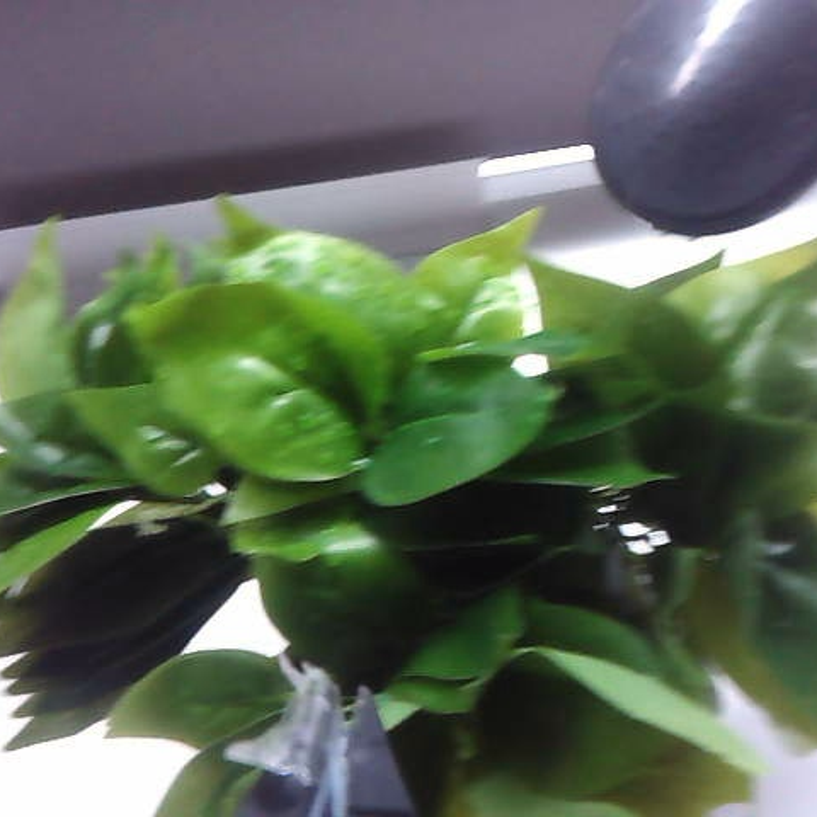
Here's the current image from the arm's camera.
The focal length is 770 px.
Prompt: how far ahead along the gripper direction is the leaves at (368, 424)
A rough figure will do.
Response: Approximately 12 cm.

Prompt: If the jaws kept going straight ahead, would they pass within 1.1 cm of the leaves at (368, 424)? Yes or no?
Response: No.

